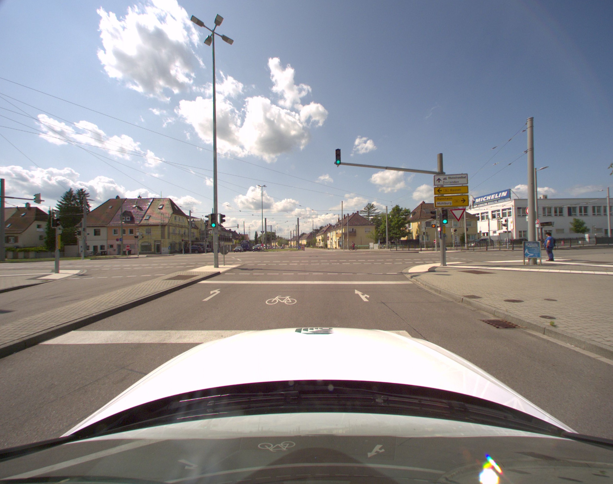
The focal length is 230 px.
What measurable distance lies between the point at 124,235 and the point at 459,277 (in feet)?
196

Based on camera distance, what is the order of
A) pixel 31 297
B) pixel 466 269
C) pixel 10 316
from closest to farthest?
pixel 10 316, pixel 31 297, pixel 466 269

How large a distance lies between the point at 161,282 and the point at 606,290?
1313 cm

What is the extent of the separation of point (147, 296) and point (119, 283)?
14.1 ft

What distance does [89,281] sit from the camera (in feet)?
32.2

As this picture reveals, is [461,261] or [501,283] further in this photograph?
[461,261]

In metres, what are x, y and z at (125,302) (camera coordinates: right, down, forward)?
(-4.35, 1.44, 5.39)

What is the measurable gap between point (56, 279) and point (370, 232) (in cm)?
4840

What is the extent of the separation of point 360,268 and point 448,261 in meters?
6.91

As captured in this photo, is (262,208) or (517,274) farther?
(262,208)

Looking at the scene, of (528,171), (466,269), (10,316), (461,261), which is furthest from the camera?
(461,261)

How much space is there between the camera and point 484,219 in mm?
58976

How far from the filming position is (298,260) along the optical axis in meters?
17.3

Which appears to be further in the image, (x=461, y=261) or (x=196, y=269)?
(x=461, y=261)

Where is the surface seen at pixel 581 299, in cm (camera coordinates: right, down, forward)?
(607, 130, 514)

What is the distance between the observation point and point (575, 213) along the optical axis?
52.1 meters

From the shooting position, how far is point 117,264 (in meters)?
18.2

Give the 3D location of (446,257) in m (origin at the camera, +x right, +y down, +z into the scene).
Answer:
(10.97, 1.30, 18.52)

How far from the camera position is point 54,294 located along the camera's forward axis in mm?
7239

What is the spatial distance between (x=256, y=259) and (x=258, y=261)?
4.97ft

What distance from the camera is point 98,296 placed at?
673cm

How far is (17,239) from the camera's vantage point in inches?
1868

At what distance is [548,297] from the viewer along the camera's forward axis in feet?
18.1
